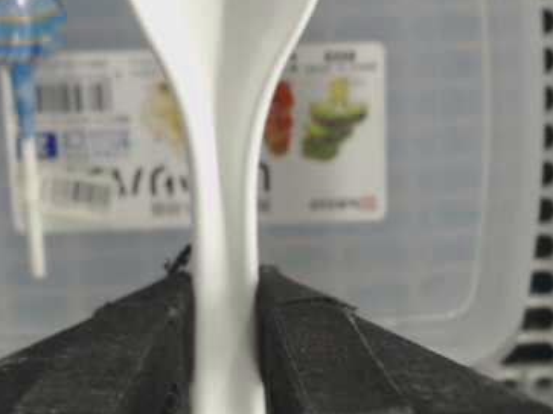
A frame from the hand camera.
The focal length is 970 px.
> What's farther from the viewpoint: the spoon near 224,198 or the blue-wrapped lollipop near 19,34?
blue-wrapped lollipop
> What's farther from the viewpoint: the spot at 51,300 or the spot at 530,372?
spot at 530,372
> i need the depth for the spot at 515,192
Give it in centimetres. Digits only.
30.2
